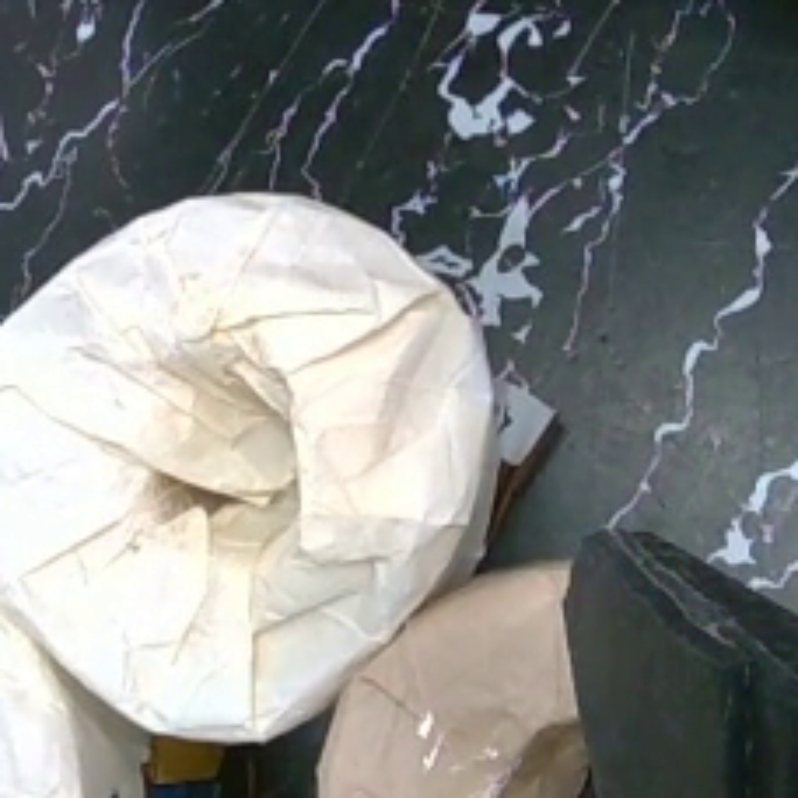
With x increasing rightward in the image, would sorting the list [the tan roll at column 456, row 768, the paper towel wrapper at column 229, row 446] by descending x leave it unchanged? yes
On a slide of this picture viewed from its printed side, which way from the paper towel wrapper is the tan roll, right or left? right
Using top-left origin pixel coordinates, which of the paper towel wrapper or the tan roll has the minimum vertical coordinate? the paper towel wrapper
